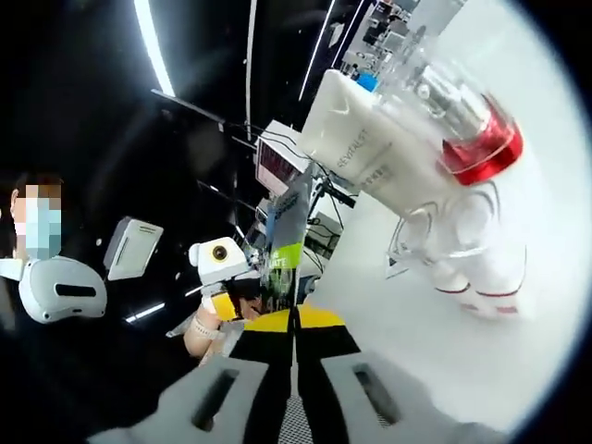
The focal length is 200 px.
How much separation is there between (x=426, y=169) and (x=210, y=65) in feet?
9.649

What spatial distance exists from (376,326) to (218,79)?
125.01 inches

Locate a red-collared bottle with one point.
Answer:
(481,149)

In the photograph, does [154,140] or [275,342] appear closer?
[275,342]

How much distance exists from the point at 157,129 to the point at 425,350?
268.0 cm

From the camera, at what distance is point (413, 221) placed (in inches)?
3.09

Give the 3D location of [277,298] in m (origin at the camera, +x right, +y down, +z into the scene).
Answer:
(-0.013, 0.059, 0.140)

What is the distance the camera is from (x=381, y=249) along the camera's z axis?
309 mm

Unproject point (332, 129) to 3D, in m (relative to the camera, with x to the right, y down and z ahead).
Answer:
(0.018, -0.043, 0.083)

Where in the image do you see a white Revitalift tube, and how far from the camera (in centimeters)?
(370, 153), 8.0 centimeters

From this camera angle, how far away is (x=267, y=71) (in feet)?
9.518

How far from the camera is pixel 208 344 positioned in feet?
0.983

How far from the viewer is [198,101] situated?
2145 millimetres

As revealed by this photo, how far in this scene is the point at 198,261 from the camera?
0.851ft

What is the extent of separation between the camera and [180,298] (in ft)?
12.783

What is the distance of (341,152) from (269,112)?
15.542 feet

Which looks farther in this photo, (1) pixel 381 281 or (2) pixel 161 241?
(2) pixel 161 241

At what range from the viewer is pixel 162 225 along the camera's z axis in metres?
2.695
